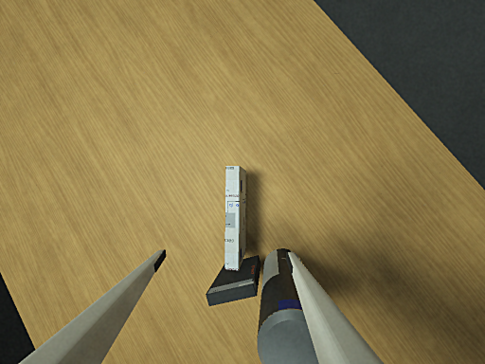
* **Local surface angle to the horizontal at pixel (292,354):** 0°
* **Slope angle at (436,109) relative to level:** 90°
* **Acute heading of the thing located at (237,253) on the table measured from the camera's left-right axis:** 90°
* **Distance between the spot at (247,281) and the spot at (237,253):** 0.030 metres
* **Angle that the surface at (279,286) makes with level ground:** 90°
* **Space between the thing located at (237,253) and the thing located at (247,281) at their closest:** 0.007 metres
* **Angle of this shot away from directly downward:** 9°
